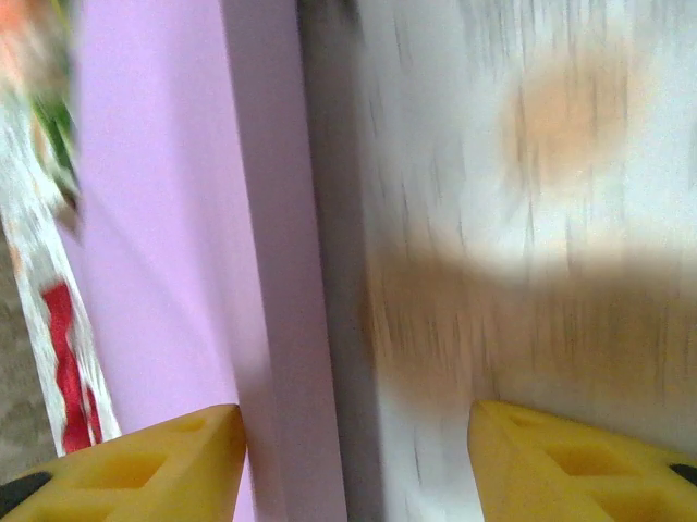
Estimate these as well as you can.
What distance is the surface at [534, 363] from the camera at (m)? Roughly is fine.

About 0.08 m from the camera.

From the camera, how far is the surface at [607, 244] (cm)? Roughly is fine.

I'd estimate 7 cm.

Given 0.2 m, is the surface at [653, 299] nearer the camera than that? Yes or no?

yes

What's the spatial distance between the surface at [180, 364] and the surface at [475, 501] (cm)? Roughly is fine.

~11 cm

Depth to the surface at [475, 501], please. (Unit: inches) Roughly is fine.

I'd estimate 4 in.

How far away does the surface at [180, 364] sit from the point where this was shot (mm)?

Estimated at 154 mm.

